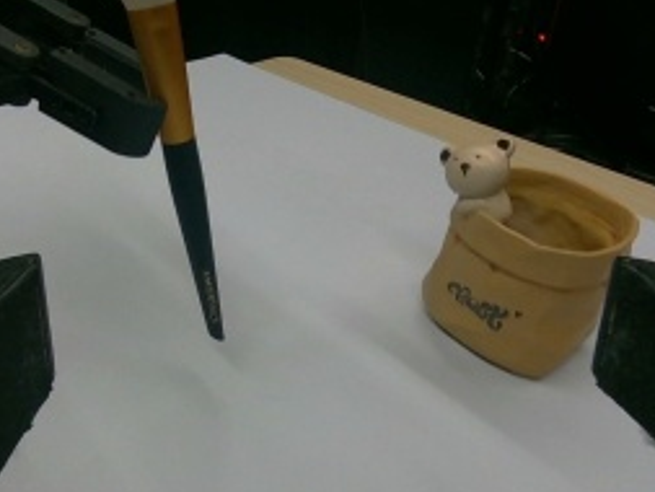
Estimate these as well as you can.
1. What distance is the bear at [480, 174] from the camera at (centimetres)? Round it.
25
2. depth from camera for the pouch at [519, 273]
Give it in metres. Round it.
0.25
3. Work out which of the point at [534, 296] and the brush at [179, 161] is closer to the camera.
brush at [179, 161]
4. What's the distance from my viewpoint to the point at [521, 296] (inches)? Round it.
10
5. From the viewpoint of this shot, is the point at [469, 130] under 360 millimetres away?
No
